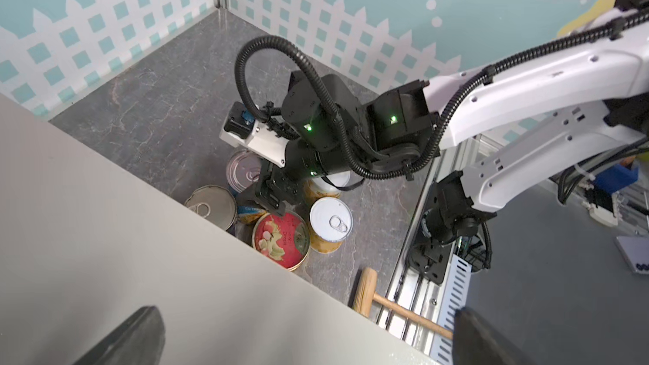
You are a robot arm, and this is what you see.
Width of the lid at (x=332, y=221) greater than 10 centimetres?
no
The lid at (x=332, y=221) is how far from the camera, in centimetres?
That's 49.2 centimetres.
